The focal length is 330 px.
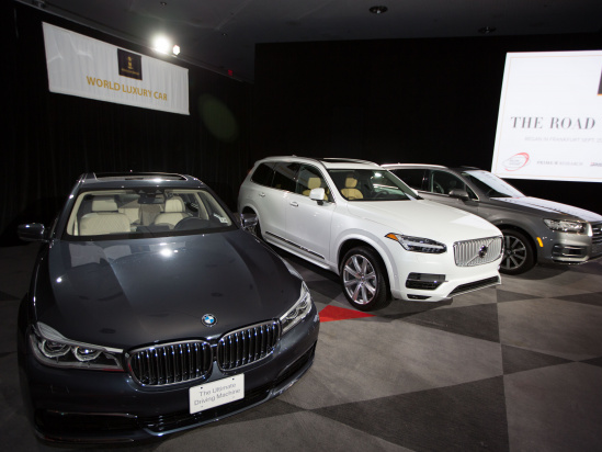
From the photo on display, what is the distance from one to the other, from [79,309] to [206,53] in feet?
35.0

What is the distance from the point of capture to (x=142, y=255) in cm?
209

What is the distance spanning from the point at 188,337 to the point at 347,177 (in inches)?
114

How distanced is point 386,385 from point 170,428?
4.58ft

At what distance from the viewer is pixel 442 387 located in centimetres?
224

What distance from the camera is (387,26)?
783 cm

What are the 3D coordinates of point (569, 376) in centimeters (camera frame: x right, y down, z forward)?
(195, 110, 244)

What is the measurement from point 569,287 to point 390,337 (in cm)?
301

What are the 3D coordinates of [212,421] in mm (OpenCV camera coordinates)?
(-418, 920, 1547)

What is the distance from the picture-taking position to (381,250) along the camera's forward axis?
10.0ft

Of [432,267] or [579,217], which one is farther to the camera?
[579,217]

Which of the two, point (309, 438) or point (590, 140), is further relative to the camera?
point (590, 140)

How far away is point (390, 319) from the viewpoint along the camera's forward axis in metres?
3.18

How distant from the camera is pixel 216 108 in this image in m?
9.51

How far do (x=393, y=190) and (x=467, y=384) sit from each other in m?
2.46

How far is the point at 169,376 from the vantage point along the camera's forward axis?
1465mm

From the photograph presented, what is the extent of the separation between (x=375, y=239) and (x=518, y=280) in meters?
2.69

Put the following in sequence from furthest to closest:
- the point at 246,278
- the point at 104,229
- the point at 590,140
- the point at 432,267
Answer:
the point at 590,140, the point at 432,267, the point at 104,229, the point at 246,278

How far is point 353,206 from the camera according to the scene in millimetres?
3390

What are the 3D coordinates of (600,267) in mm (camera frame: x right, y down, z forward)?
(4660, 644, 5250)

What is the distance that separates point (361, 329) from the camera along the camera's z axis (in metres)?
2.97

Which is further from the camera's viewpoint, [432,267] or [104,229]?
[432,267]

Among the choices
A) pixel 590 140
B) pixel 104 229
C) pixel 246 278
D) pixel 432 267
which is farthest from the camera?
pixel 590 140
